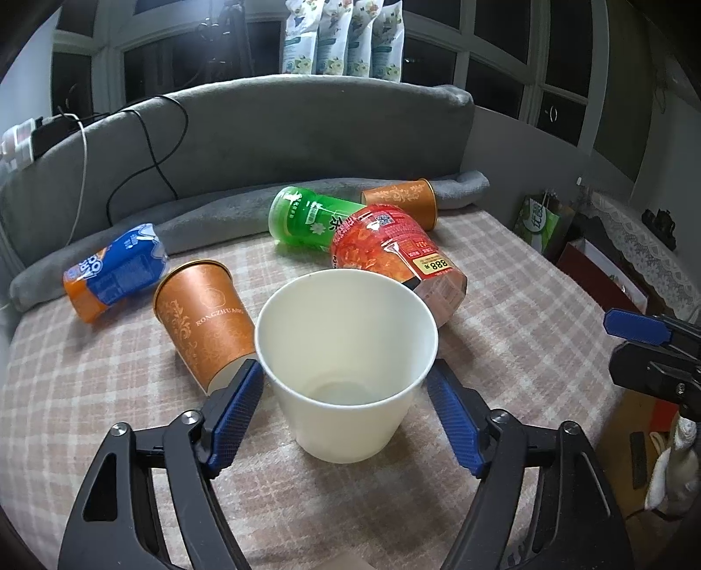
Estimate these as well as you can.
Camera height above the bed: 0.178 m
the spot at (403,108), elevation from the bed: 0.154 m
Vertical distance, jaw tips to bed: 0.063 m
